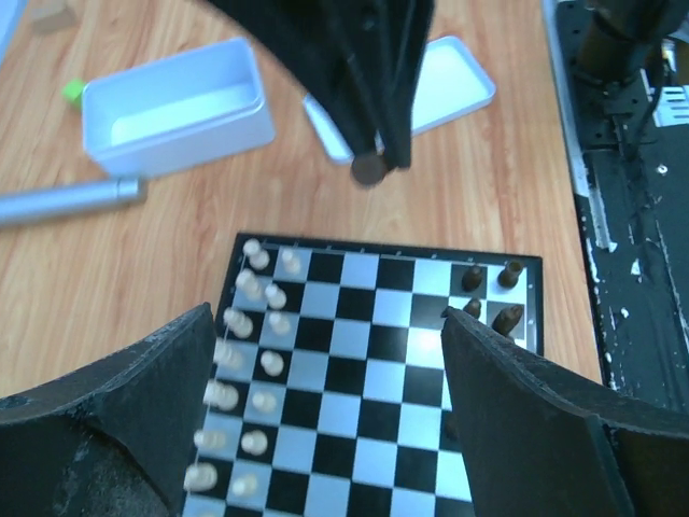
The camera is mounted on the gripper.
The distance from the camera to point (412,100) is 8.6in.
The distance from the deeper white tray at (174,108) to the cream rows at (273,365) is 13.5in.
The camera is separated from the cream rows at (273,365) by 15.1in.
